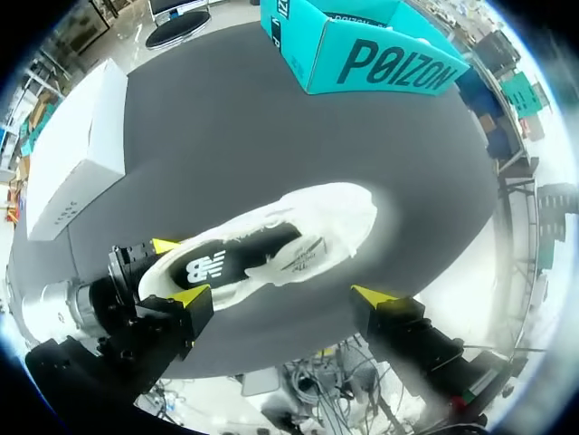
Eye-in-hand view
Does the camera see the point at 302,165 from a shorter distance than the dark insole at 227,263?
no
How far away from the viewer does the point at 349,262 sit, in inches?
approximately 10.4 in
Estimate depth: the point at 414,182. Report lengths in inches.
approximately 11.0 in
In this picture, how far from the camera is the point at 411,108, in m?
approximately 0.289 m
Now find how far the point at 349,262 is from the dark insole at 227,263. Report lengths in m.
approximately 0.170 m
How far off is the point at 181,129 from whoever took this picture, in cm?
approximately 25.6 cm
